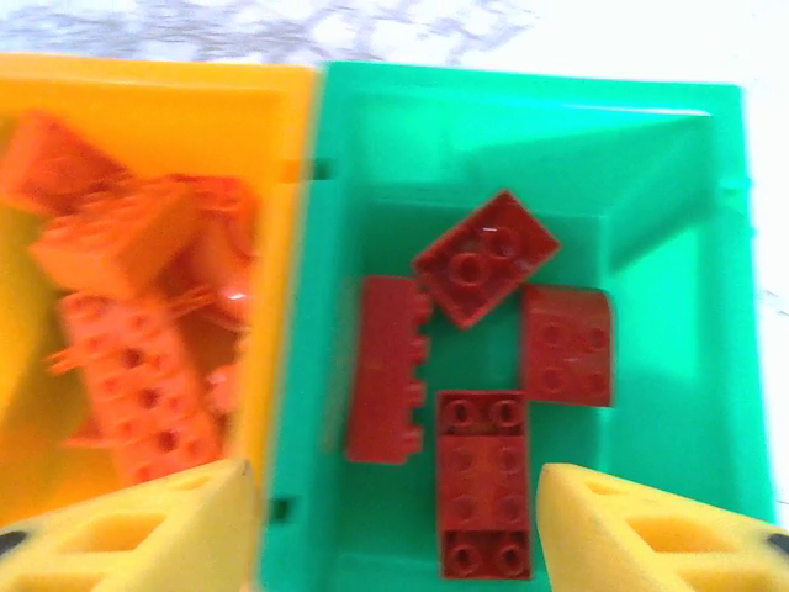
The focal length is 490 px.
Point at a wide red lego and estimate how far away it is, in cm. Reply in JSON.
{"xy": [568, 321], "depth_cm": 18.2}
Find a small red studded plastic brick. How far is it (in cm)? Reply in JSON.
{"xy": [472, 555], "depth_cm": 16.1}
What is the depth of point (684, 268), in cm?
14.0
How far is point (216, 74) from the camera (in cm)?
14.4
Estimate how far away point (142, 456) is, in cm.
15.7
